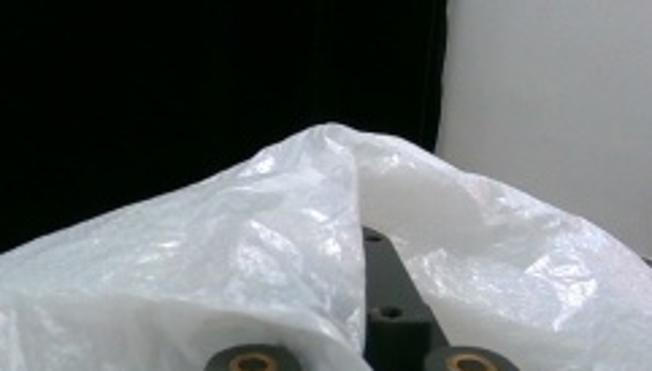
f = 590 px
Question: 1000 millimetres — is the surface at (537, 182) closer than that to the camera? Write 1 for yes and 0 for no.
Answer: 0

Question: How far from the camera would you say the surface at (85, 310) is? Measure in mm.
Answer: about 88 millimetres

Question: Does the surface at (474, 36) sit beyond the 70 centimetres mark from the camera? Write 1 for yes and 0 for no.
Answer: 1

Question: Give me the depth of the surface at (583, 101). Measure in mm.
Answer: about 1748 millimetres

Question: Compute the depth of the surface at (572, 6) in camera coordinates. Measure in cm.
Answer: about 169 centimetres

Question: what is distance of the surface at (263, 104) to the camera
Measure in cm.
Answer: about 159 centimetres

